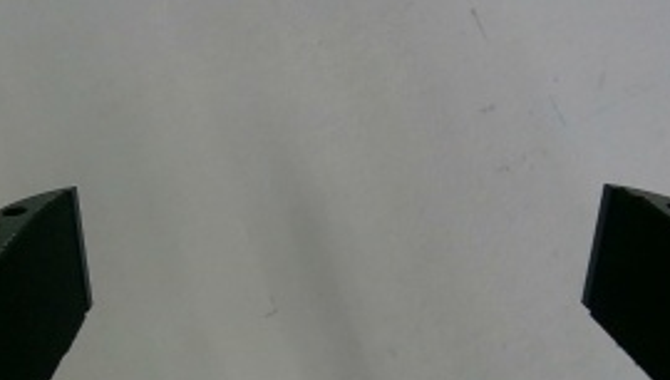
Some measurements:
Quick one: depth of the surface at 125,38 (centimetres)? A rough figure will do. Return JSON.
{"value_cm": 24}
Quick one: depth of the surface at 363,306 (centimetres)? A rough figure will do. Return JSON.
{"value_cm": 24}
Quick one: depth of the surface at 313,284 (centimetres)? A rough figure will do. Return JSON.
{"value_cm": 23}
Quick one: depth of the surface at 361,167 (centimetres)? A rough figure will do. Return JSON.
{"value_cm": 24}
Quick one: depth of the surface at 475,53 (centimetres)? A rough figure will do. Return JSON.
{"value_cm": 25}
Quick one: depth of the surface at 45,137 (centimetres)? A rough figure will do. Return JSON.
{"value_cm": 23}
